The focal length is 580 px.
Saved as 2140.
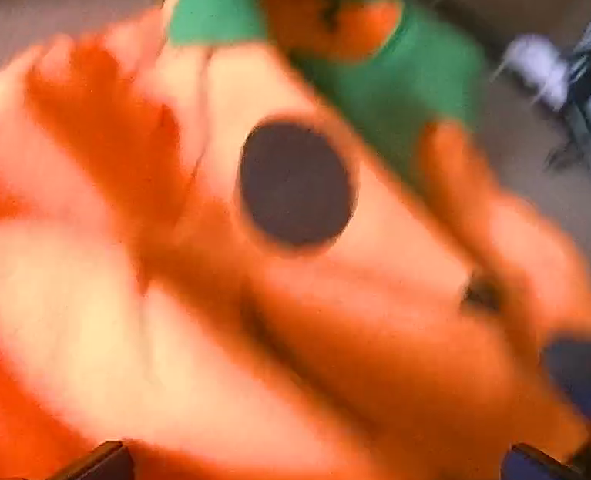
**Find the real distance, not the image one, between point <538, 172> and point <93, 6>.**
38 centimeters

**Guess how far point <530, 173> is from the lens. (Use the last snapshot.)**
46 centimeters

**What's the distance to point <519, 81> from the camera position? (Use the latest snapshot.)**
55 centimeters

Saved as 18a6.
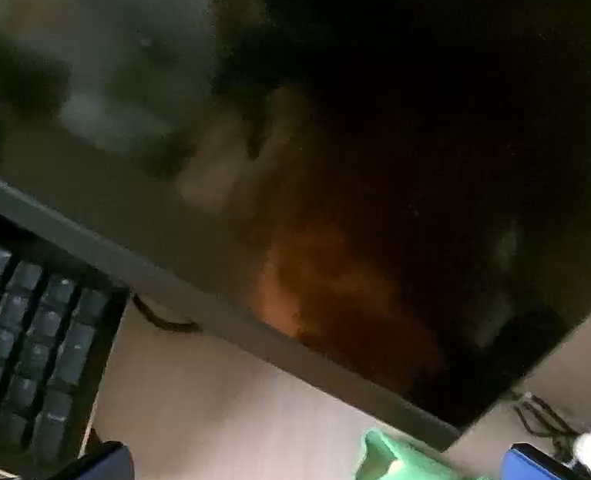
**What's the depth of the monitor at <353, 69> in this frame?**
20 centimeters

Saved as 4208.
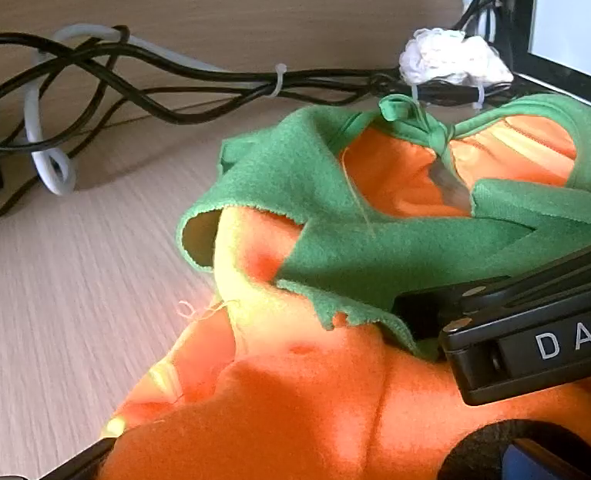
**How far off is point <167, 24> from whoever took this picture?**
36 centimeters

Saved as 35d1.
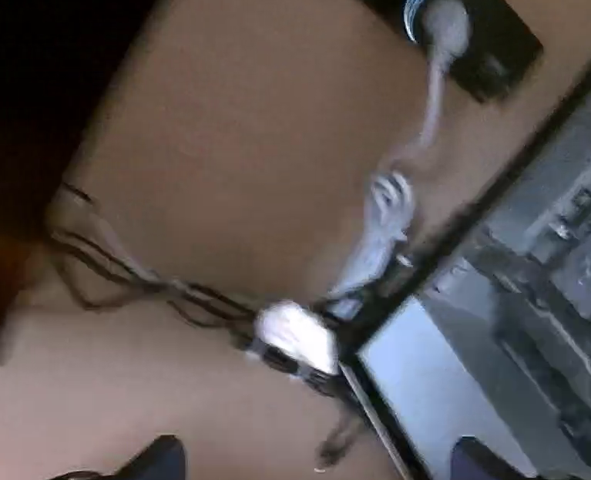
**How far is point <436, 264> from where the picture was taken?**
53 centimeters

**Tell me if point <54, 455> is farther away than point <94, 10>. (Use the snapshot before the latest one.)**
No

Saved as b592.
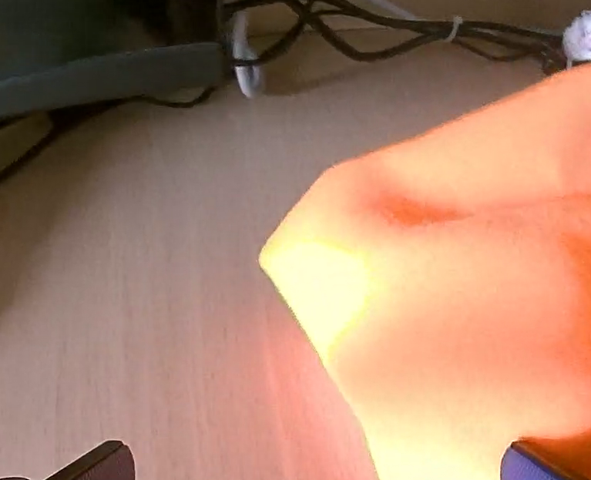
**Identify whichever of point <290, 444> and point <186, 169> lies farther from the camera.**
Point <186, 169>

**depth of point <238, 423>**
20 centimeters

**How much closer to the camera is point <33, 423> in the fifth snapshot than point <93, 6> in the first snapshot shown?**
9 centimeters

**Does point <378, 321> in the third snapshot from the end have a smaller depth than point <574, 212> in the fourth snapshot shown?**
Yes

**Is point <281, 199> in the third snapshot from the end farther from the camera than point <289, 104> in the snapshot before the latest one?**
No

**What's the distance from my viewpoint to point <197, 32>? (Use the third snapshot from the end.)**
38 centimeters

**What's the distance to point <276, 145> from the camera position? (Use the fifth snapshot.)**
32 centimeters

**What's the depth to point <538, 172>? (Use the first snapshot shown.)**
47 centimeters

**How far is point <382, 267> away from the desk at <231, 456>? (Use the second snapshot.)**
16 centimeters

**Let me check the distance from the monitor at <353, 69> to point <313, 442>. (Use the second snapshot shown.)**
25 centimeters

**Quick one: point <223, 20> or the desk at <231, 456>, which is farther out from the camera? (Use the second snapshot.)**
The desk at <231, 456>

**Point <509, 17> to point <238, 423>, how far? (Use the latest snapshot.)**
40 centimeters

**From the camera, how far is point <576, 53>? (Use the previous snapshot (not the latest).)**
53 centimeters

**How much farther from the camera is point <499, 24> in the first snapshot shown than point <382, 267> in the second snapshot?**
35 centimeters

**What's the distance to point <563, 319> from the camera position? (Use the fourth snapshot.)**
42 centimeters

